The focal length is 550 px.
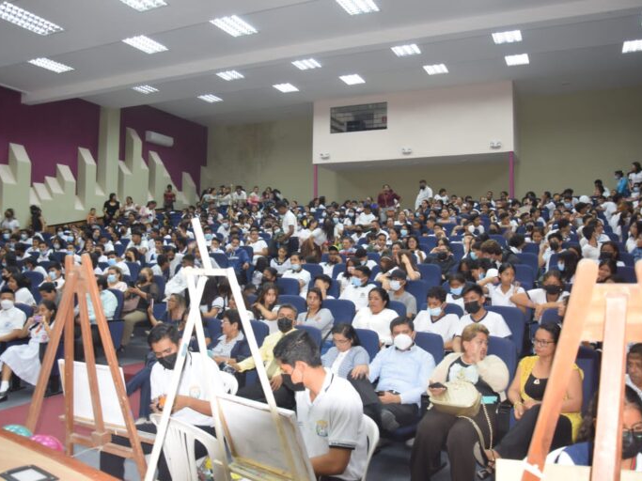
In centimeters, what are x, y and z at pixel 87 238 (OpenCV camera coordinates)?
(-515, -5, 1225)

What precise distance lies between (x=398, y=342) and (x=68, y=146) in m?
14.5

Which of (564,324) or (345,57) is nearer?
(564,324)

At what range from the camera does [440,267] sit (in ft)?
24.1

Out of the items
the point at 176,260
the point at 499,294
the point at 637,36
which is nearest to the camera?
the point at 499,294

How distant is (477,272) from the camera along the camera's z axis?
6.39m

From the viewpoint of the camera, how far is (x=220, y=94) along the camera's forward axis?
16518 millimetres

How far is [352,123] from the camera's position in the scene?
16.6 m

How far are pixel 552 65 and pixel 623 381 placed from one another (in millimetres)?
14165

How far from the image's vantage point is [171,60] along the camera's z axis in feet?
40.1

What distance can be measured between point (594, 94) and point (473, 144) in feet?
13.4

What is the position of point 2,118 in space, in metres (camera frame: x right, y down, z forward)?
(-8.05, -3.08, 14.01)

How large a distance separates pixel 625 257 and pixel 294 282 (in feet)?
14.0

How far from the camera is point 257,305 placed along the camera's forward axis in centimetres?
573

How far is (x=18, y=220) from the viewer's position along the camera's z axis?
46.2 ft

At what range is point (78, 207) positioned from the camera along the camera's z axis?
1559cm

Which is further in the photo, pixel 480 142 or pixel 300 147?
pixel 300 147

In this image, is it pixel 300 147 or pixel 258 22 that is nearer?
pixel 258 22

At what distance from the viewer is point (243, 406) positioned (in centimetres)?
218

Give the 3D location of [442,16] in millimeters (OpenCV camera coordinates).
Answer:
(2183, -4035, 9975)

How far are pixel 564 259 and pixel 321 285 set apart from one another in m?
2.77

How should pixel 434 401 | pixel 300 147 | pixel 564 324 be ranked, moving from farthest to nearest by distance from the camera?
1. pixel 300 147
2. pixel 434 401
3. pixel 564 324

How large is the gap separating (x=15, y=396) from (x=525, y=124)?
15.4 metres
